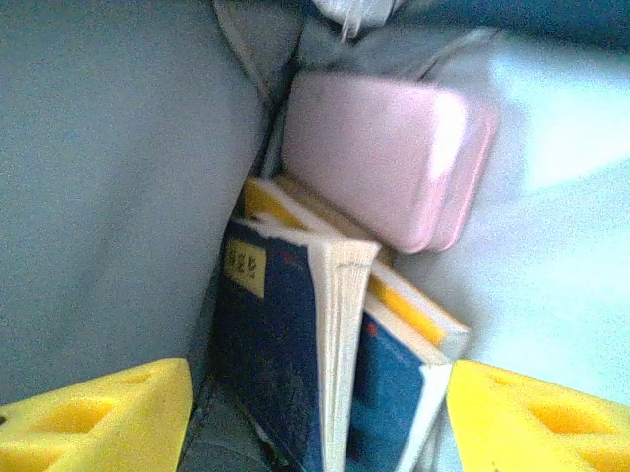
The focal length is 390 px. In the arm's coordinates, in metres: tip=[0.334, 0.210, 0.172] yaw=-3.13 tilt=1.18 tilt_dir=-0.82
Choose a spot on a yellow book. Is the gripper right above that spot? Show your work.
Yellow book: at (266, 199)
Going straight down, the gripper lands at: (613, 364)
Offset right in the picture ≈ -0.158 m
Offset up in the picture ≈ 0.114 m
Picture right, in the arm's axes = (cos(yaw), sin(yaw)) = (cos(-3.13), sin(-3.13)) = (-1.000, -0.012)
Picture up, in the arm's axes = (-sin(yaw), cos(yaw)) = (0.012, -1.000)
Move = offset right × picture right + offset up × picture up = -0.158 × (-1.000, -0.012) + 0.114 × (0.012, -1.000) = (0.159, -0.112) m
Goal = tip + move = (0.334, 0.210) + (0.159, -0.112) = (0.493, 0.098) m
Distance to move = √(0.159² + (-0.112)²) = 0.194 m
Lined up (within 0.02 m)? 0.194 ≥ 0.02, so no
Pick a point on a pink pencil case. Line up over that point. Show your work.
Pink pencil case: at (392, 149)
Going straight down, the gripper lands at: (613, 364)
Offset right in the picture ≈ -0.050 m
Offset up in the picture ≈ 0.110 m
Picture right, in the arm's axes = (cos(yaw), sin(yaw)) = (cos(-3.13), sin(-3.13)) = (-1.000, -0.012)
Picture up, in the arm's axes = (-sin(yaw), cos(yaw)) = (0.012, -1.000)
Move = offset right × picture right + offset up × picture up = -0.050 × (-1.000, -0.012) + 0.110 × (0.012, -1.000) = (0.051, -0.109) m
Goal = tip + move = (0.334, 0.210) + (0.051, -0.109) = (0.385, 0.101) m
Distance to move = √(0.051² + (-0.109)²) = 0.120 m
Lined up before the move (within 0.02 m)? 0.120 ≥ 0.02, so no
